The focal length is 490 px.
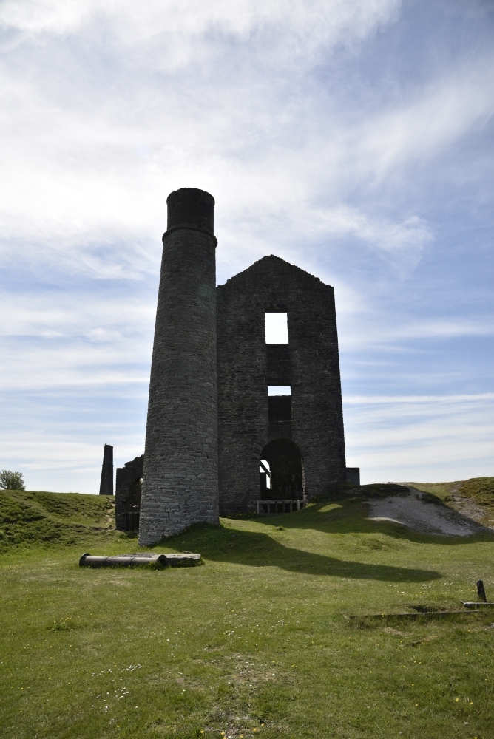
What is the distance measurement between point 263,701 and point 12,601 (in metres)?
6.77

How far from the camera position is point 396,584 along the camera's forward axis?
429 inches

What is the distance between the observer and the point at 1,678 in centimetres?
655

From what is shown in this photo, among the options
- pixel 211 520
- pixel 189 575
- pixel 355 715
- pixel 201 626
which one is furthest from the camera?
pixel 211 520

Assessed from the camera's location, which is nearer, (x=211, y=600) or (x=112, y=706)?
(x=112, y=706)

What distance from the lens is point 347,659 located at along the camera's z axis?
675 centimetres

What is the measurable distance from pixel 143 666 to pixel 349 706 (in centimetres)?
287

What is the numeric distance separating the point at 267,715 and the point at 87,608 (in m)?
5.28

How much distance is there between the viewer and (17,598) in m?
10.4

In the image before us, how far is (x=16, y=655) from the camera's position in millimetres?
7379

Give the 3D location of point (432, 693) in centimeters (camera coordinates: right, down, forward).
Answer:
(222, 389, 582)

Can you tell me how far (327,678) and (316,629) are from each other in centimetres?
164

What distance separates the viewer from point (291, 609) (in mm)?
9094

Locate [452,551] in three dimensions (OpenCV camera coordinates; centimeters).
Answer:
(689, 612, 1630)

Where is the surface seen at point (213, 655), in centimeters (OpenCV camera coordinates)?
(-49, 418, 708)

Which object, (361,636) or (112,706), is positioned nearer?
(112,706)

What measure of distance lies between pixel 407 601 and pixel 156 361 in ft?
50.1

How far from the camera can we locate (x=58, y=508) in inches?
1030

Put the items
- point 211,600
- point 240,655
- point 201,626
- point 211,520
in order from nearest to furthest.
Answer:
1. point 240,655
2. point 201,626
3. point 211,600
4. point 211,520

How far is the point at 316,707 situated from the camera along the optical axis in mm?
5602

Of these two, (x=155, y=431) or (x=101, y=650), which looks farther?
(x=155, y=431)

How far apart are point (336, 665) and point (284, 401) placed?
25543 millimetres

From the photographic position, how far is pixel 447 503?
25.5 metres
